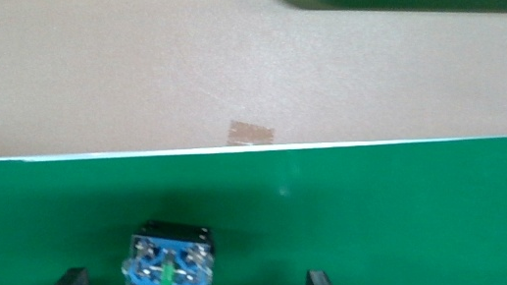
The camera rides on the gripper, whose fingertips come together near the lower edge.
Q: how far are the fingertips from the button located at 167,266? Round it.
Around 0.02 m to the button located at 167,266.

